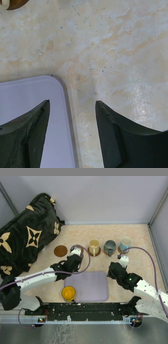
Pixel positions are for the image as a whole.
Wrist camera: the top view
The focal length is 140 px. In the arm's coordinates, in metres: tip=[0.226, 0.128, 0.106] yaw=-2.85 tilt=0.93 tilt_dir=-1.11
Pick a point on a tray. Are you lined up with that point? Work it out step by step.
Tray: pixel (6, 101)
Where the gripper would land if lowered straight down: (85, 98)
Error right in the image ≈ -0.157 m
Error up in the image ≈ -0.009 m
Image right, in the arm's axes = (cos(yaw), sin(yaw)) = (cos(-2.85), sin(-2.85)) = (-0.958, -0.287)
Image up, in the arm's axes = (-sin(yaw), cos(yaw)) = (0.287, -0.958)
Move = error right × image right + error up × image up = -0.157 × (-0.958, -0.287) + (-0.009) × (0.287, -0.958) = (0.148, 0.054) m
New position = tip + move = (0.226, 0.128) + (0.148, 0.054) = (0.374, 0.182) m
Length of the move = √(0.148² + 0.054²) = 0.158 m
Lined up (within 0.02 m)? 0.158 ≥ 0.02, so no
